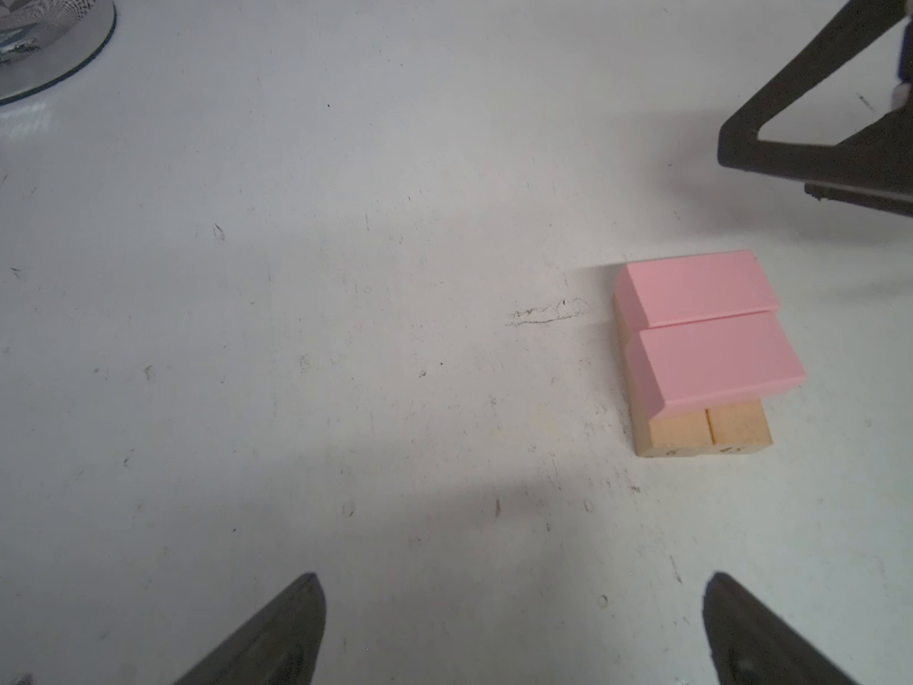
Tell me the sideways distance I'd have to cover to line up with the pink slab near (x=701, y=365). Roughly is fine. Don't use digits.
Answer:
seventy-four millimetres right
Would the hand remain short of the pink slab near (x=701, y=365) following a 100 millimetres forward move along its axis?
Answer:
no
up or down in the cam view to aim at the pink slab near (x=701, y=365)
Answer:
up
